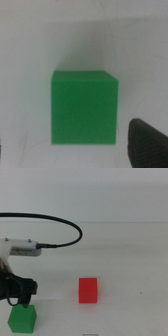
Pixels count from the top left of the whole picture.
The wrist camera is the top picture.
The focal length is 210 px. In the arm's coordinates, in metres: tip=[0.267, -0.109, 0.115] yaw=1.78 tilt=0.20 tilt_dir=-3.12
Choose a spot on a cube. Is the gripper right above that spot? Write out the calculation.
Cube: pixel (83, 107)
Spot straight below the gripper: (62, 117)
Error right in the picture ≈ 0.016 m
Error up in the picture ≈ 0.008 m
Picture right, in the arm's axes = (cos(yaw), sin(yaw)) = (cos(1.78), sin(1.78)) = (-0.208, 0.978)
Picture up, in the arm's axes = (-sin(yaw), cos(yaw)) = (-0.978, -0.208)
Move = error right × picture right + error up × picture up = 0.016 × (-0.208, 0.978) + 0.008 × (-0.978, -0.208) = (-0.011, 0.014) m
Target = tip + move = (0.267, -0.109) + (-0.011, 0.014) = (0.256, -0.095) m
Distance to move = √((-0.011)² + 0.014²) = 0.018 m
Lined up (within 0.02 m)? 0.018 < 0.02, so yes
